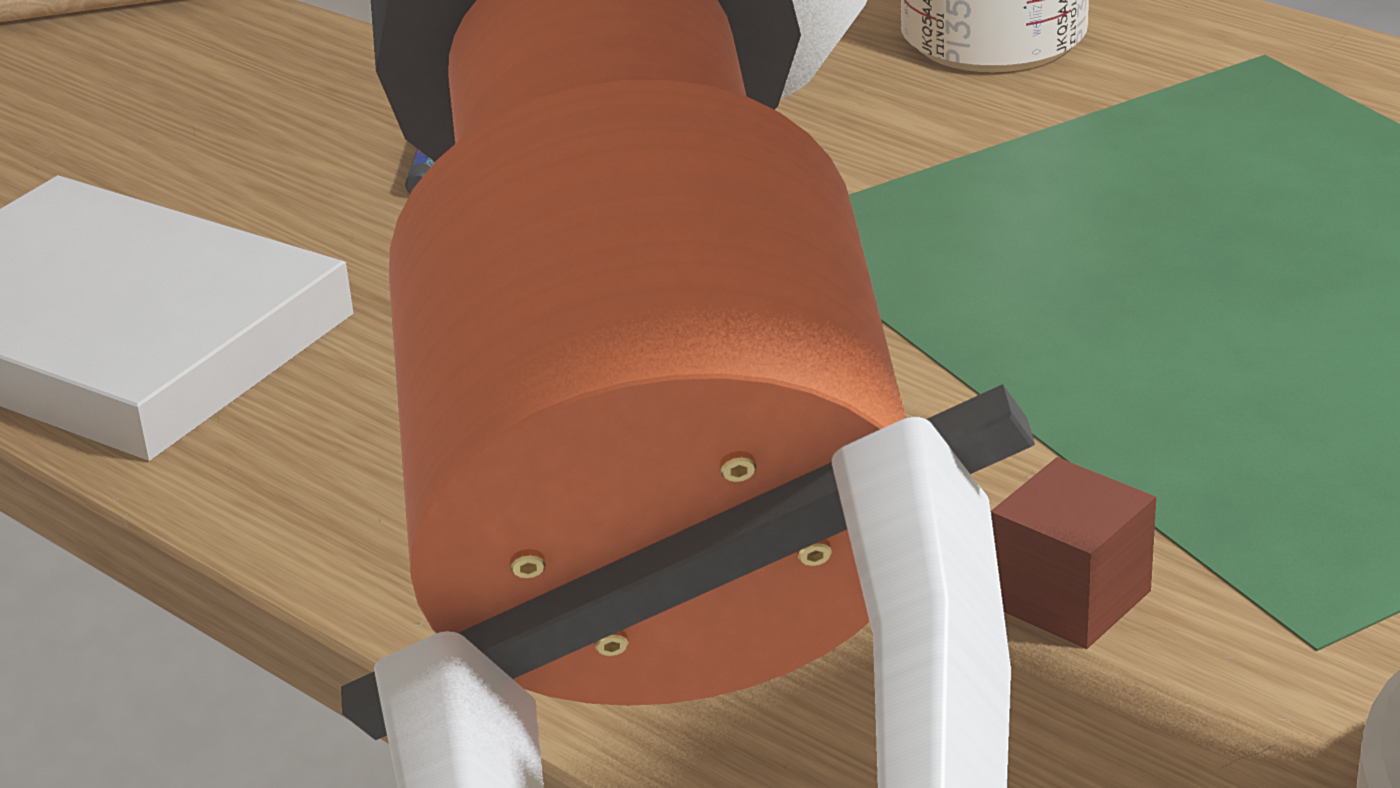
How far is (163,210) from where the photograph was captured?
886 millimetres

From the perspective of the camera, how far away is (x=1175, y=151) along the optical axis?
36.53 inches

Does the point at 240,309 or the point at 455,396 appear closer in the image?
the point at 455,396

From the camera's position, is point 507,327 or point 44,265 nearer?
point 507,327

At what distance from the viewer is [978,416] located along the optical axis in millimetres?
336

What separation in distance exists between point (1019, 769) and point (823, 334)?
0.329 m

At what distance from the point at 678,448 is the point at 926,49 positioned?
2.233 ft

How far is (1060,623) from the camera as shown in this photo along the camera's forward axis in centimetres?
69.1

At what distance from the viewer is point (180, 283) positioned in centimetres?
84.1

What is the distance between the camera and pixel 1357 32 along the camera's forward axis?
100.7cm

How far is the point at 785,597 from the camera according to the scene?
1.203 ft

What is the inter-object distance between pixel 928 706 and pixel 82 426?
54.5cm

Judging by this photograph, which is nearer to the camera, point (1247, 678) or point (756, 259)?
point (756, 259)

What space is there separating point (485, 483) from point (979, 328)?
508mm

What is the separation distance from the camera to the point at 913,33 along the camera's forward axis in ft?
3.284

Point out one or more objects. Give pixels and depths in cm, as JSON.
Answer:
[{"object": "box", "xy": [146, 313], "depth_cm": 82.6}]

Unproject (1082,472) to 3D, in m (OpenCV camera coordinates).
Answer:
(0.108, 0.022, 0.702)

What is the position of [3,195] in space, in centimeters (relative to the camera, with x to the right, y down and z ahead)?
(-26.5, -7.6, 94.9)
